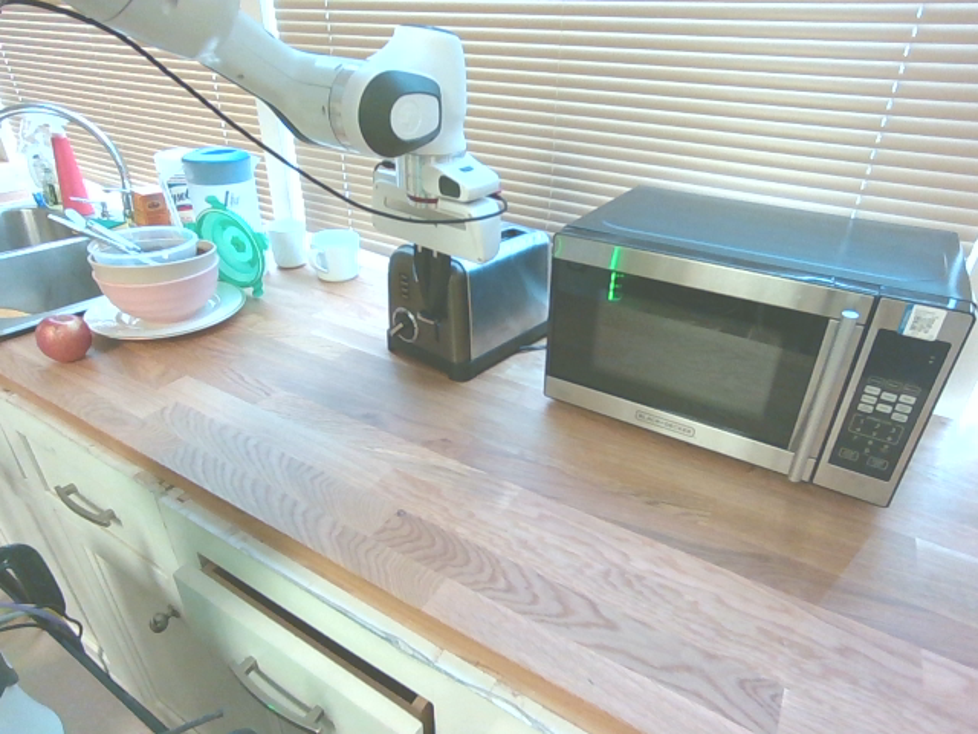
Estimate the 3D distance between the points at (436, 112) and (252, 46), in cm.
18.6
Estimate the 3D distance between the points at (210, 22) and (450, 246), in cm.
36.2
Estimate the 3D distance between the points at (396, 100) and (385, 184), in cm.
19.2
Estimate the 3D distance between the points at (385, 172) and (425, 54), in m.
0.190
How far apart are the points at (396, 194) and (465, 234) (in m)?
0.119
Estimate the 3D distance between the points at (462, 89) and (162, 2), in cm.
33.1
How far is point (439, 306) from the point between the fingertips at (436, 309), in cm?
1.5
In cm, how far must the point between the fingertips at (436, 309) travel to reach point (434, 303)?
2.0
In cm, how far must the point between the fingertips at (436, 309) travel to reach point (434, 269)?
6.7
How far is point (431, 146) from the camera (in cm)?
69.3
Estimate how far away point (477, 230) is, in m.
0.713
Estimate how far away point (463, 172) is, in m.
0.706
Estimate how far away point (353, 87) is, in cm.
59.9
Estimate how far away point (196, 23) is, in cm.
44.4
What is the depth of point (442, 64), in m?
0.651
